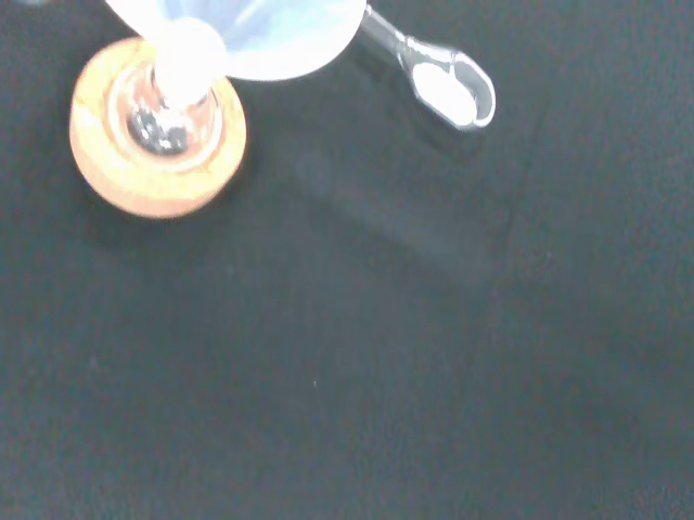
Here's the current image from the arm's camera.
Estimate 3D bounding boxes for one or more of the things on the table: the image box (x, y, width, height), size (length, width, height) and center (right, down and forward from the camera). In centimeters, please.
- round wooden base: [69, 37, 177, 182], [7.8, 7.4, 3.1], [-9.3, -5.9, 32.3] cm
- clear plastic spoon: [361, 4, 135, 127], [10.0, 3.4, 1.9], [5.0, -11.6, 40.9] cm

